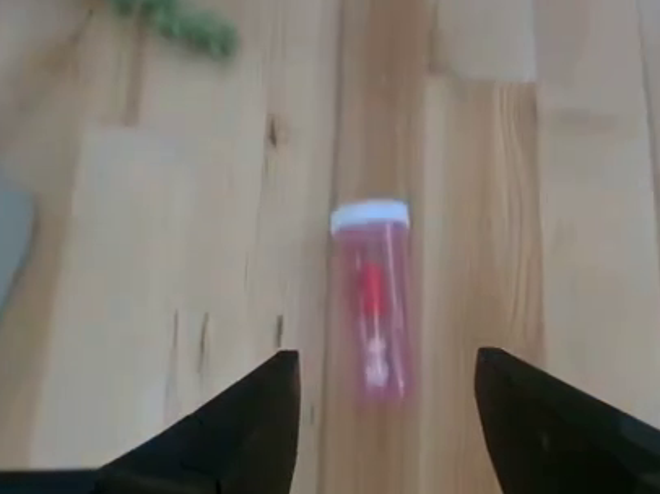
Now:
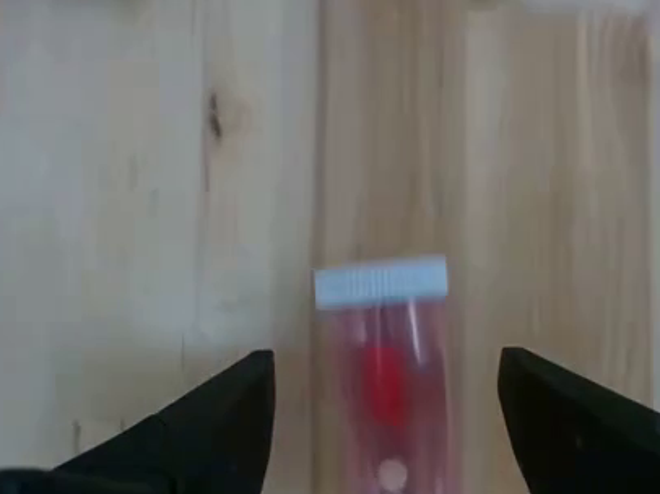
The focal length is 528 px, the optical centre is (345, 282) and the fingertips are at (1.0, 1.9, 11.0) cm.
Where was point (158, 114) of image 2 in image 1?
[239, 131]
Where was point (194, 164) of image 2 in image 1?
[258, 160]
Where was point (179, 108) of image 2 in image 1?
[252, 127]
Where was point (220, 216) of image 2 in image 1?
[273, 192]
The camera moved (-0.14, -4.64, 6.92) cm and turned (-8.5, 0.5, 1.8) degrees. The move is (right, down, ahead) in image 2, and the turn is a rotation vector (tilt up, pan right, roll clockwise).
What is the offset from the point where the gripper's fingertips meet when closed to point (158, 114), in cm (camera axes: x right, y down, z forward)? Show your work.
In image 1: (239, 131)
Lens distortion: small
With the camera's turn undone = (239, 131) rotated by (8.5, -0.5, -1.8) degrees = (222, 45)
Disparity in y = 45 − 114 = -69 px
Pixels from centre = 45 − 282 = -237 px
Depth = (focal length × move down − pixels from centre × move ahead) ÷ disparity = (528 × (-4.64) − (-237) × 6.92) ÷ (-69) = (-2449.92 − (-1640.04)) ÷ (-69) = -809.88 ÷ (-69) = 11.7 cm
Right of the camera = (x − centre x) × depth ÷ focal length = (158 − 345) × 11.7 ÷ 528 = -4.1 cm
Down from the camera = (y − centre y) × depth ÷ focal length = (114 − 282) × 11.7 ÷ 528 = -3.7 cm
From the fingertips = (right, down, depth) − fingertips = (-4.1, -3.7, 11.7) − (1.0, 1.9, 11.0) = (-5.1, -5.6, 0.7) cm
Is that point where the fingertips would close? no
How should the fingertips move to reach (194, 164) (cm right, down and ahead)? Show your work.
In image 1: (258, 160)
Lens distortion: small
With the camera's turn undone = (258, 160) rotated by (8.5, -0.5, -1.8) degrees = (244, 77)
Disparity in y = 77 − 164 = -87 px
Pixels from centre = 77 − 282 = -205 px
Depth = (focal length × move down − pixels from centre × move ahead) ÷ disparity = (528 × (-4.64) − (-205) × 6.92) ÷ (-87) = (-2449.92 − (-1418.6)) ÷ (-87) = -1031.32 ÷ (-87) = 11.9 cm
Right of the camera = (x − centre x) × depth ÷ focal length = (194 − 345) × 11.9 ÷ 528 = -3.4 cm
Down from the camera = (y − centre y) × depth ÷ focal length = (164 − 282) × 11.9 ÷ 528 = -2.7 cm
From the fingertips = (right, down, depth) − fingertips = (-3.4, -2.7, 11.9) − (1.0, 1.9, 11.0) = (-4.4, -4.6, 0.9) cm
Is that point where the fingertips would close? no
